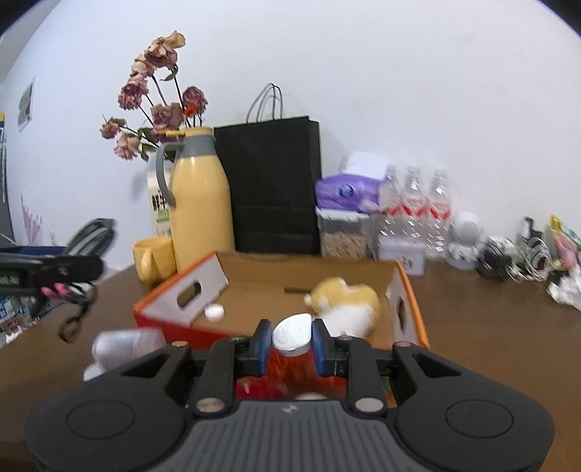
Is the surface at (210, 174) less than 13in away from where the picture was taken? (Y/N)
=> N
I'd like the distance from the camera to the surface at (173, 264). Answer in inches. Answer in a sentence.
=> The range from the camera to the surface at (173, 264) is 22.4in.
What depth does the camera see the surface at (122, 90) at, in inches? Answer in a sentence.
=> The camera is separated from the surface at (122, 90) by 17.0in.
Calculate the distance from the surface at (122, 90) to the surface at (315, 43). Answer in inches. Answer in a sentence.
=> The straight-line distance between the surface at (122, 90) and the surface at (315, 43) is 19.2in.
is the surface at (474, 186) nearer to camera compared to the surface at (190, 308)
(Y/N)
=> N
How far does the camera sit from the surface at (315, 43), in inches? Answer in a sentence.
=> From where the picture was taken, the surface at (315, 43) is about 20.8in away.
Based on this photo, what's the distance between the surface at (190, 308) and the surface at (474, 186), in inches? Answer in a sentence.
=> In the real scene, the surface at (190, 308) and the surface at (474, 186) are separated by 27.0in, point to point.
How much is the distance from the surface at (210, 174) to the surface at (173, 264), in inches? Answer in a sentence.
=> The Euclidean distance from the surface at (210, 174) to the surface at (173, 264) measures 8.6in.
